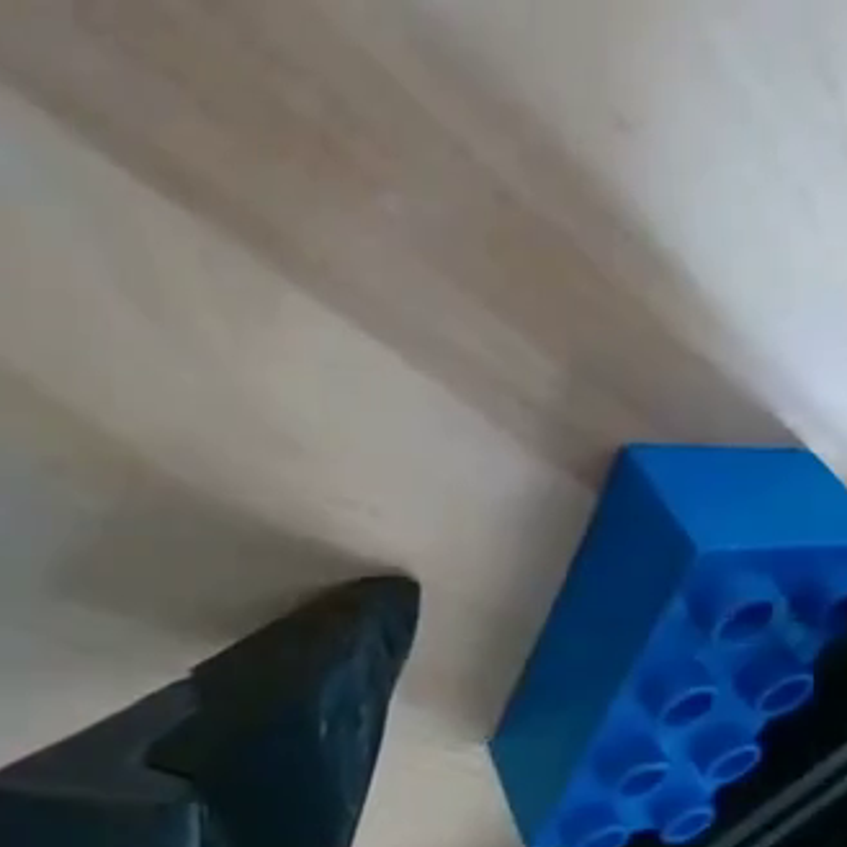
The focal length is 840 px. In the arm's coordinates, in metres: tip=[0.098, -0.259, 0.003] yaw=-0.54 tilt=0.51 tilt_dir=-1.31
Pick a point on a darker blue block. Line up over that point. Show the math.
Darker blue block: at (693, 642)
Spot straight below the gripper: (622, 610)
Gap right in the image ≈ 0.004 m
Gap up in the image ≈ 0.003 m
Image right, in the arm's axes = (cos(yaw), sin(yaw)) = (cos(-0.54), sin(-0.54)) = (0.858, -0.514)
Image up, in the arm's axes = (-sin(yaw), cos(yaw)) = (0.514, 0.858)
Move = gap right × image right + gap up × image up = 0.004 × (0.858, -0.514) + 0.003 × (0.514, 0.858) = (0.005, 0.001) m
Target = tip + move = (0.098, -0.259) + (0.005, 0.001) = (0.103, -0.258) m
Distance to move = √(0.005² + 0.001²) = 0.005 m
Lined up before the move (within 0.02 m)? 0.005 < 0.02, so yes
